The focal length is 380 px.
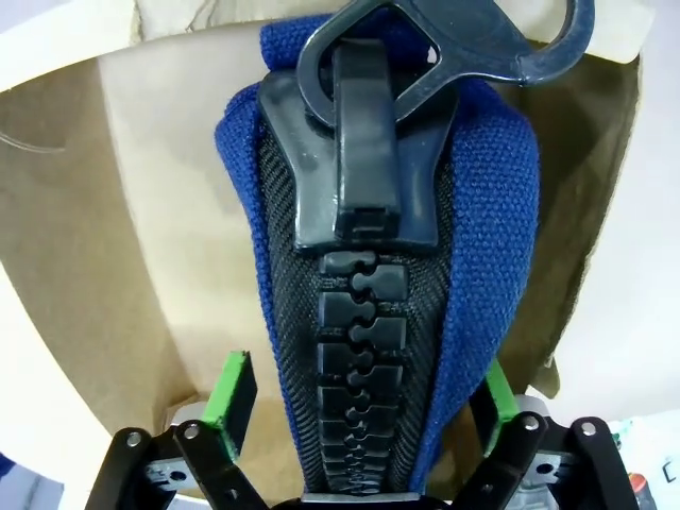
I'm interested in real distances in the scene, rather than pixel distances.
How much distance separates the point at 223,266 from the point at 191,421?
10.8cm

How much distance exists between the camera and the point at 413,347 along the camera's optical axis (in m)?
0.064

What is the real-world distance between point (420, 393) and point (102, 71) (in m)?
0.177

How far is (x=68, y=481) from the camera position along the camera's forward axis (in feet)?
0.613

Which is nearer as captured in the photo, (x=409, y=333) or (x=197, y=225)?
(x=409, y=333)

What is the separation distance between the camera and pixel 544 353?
11.3 cm

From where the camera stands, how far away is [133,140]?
15.4 cm

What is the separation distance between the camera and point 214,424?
0.315ft

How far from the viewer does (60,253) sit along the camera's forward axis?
4.96 inches

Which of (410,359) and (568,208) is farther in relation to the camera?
(568,208)

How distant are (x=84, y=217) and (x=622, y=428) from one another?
0.728m

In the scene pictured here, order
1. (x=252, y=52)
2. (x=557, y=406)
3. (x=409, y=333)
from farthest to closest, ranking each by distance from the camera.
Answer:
(x=557, y=406)
(x=252, y=52)
(x=409, y=333)

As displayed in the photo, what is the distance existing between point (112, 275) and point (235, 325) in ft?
0.257

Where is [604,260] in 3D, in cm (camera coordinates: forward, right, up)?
(18.4, 15.0, 0.2)

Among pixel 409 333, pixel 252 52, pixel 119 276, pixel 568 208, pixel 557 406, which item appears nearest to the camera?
pixel 409 333

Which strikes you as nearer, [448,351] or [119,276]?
[448,351]

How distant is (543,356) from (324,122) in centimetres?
10.3

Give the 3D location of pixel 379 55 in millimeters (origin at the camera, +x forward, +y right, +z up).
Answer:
(54, 6, 33)

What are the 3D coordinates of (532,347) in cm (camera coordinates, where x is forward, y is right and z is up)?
(12.0, 6.6, -2.9)

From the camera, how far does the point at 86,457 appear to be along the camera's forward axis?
0.163m

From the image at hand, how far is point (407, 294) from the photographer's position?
6.1 centimetres

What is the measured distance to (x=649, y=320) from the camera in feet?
0.687
